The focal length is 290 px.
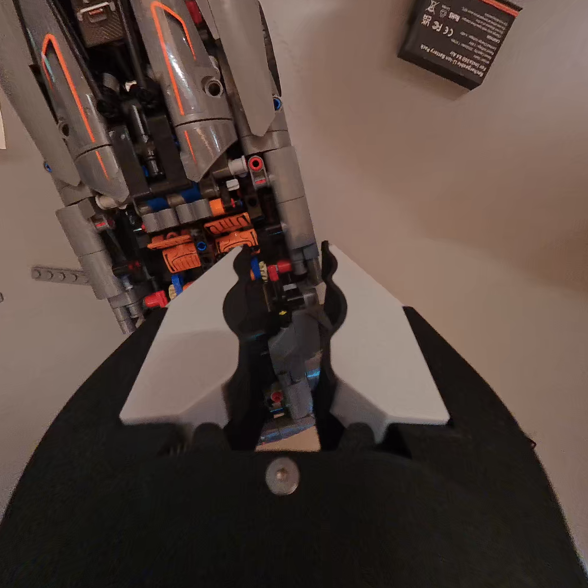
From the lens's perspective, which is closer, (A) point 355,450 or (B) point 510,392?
(A) point 355,450

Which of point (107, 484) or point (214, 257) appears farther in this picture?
point (214, 257)

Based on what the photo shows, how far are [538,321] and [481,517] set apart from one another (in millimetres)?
218

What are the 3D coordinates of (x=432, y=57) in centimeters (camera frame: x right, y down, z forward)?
(7.8, -13.5, 15.8)

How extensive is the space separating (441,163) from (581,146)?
88mm

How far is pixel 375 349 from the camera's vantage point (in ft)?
0.26

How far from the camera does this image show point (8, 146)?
0.17 metres

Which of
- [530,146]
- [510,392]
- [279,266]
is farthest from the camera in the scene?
[510,392]

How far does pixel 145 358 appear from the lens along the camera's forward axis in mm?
75

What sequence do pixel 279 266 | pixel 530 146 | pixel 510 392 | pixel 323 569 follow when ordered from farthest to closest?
pixel 510 392 → pixel 530 146 → pixel 279 266 → pixel 323 569

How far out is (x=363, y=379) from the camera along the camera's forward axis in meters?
0.07

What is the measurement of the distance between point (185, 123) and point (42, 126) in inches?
2.60

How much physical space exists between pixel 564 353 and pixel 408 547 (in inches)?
9.76

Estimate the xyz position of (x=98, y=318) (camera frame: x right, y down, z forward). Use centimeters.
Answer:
(-13.8, 1.6, 20.3)

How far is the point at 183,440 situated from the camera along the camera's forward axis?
6.6 centimetres

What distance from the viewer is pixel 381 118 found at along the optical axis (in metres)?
0.17

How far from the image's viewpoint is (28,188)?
0.18 meters

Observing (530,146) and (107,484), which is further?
(530,146)

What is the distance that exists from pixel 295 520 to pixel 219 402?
0.03 m

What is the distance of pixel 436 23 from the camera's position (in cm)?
15.2

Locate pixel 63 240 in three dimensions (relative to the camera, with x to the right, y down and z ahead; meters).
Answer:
(-0.154, -0.037, 0.188)

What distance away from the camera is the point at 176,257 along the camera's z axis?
0.15m
